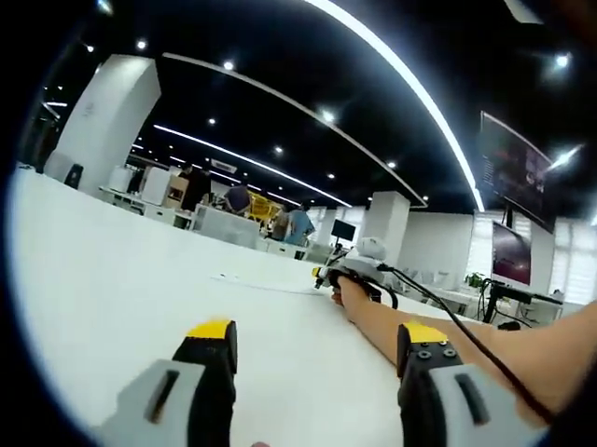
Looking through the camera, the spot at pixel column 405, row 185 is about 4.0 m away.
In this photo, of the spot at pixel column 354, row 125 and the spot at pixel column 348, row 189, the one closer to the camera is the spot at pixel column 354, row 125.
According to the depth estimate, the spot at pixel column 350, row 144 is 3.5 m from the camera.
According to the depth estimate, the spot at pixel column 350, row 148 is 3.6 m from the camera.
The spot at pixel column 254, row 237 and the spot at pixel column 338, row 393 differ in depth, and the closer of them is the spot at pixel column 338, row 393.
